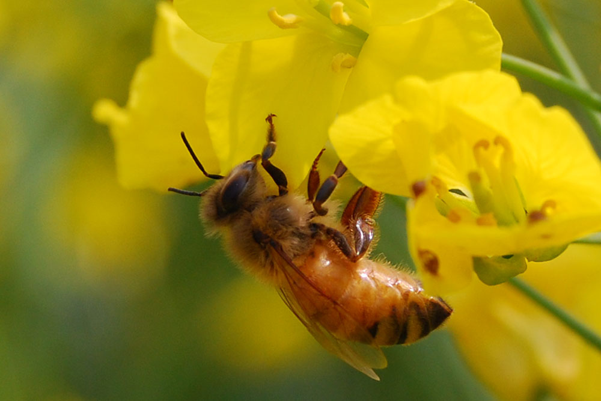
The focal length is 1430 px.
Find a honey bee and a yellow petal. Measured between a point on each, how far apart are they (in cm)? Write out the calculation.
Honey bee: pixel (318, 258), depth ≈ 6.1 cm
Yellow petal: pixel (277, 94), depth ≈ 5.8 cm
Gap across the image ≈ 0.7 cm
Depth gap = 6.1 - 5.8 = 0.3 cm
Straight-line distance = √(gap across the image² + depth gap²) = √(0.7² + 0.3²) = 0.8 cm
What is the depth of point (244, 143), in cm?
5.8
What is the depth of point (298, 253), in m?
0.061
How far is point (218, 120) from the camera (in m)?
0.057
